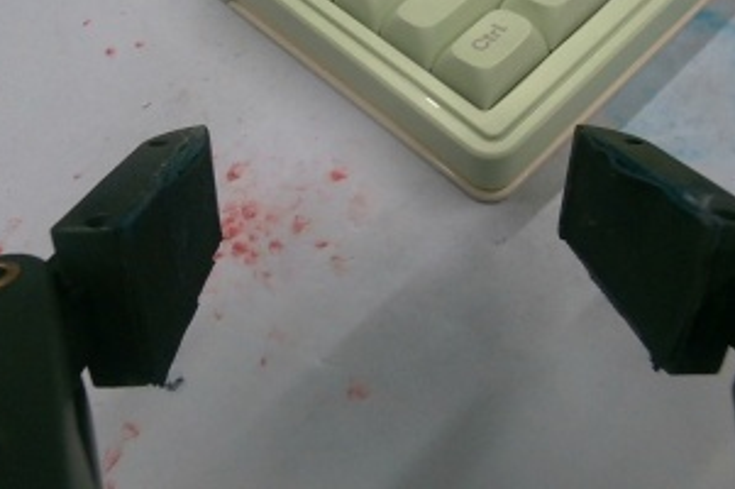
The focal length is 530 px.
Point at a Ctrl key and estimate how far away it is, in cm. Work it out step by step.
Position in the image: (494, 55)
Opposite edges: (457, 92), (526, 23)
Apparent size = √((526 - 457)² + (92 - 23)²) = 98 px
True size ≈ 2.2 cm
Distance = focal length × true size / apparent size = 530 × 2.2 / 98 = 11.9 cm
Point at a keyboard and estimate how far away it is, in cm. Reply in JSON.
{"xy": [477, 13], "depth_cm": 13.0}
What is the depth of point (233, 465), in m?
0.120
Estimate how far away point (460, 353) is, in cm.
12.1
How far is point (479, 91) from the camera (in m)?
0.122
